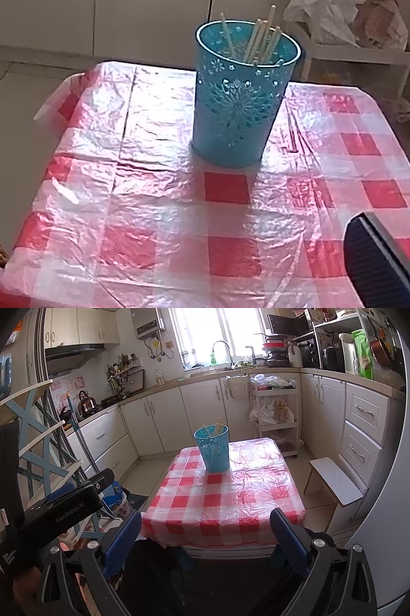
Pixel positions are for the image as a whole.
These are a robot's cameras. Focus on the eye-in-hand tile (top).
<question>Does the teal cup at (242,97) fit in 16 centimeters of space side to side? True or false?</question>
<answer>True.</answer>
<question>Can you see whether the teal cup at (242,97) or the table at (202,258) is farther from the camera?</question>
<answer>The teal cup is the farther one.</answer>
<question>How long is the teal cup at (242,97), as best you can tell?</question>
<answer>Estimated 19.9 centimeters.</answer>
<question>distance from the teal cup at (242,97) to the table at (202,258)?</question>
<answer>I'd say 19.3 centimeters.</answer>
